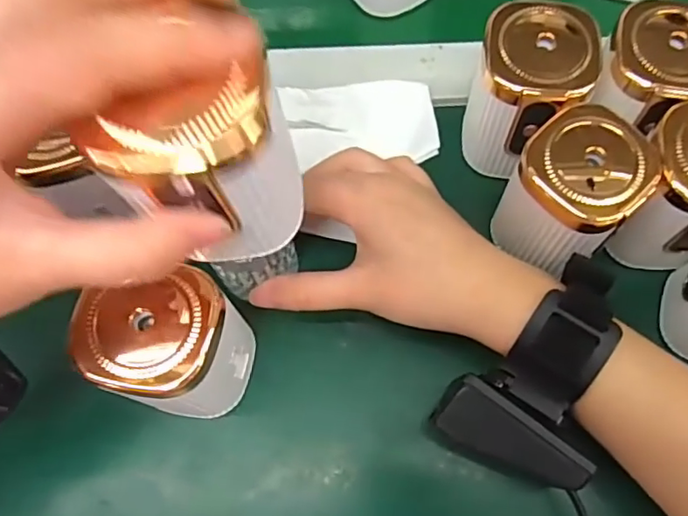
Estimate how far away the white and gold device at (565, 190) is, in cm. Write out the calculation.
Opposite edges: (630, 125), (506, 252)
True span: about 8.5 cm
Span in pixels = sqrt((630 - 506)^2 + (252 - 125)^2) = 177 px
Focal length: about 560 px
Depth = focal length * true span / span in pixels = 560 * 8.5 / 177 = 26.9 cm
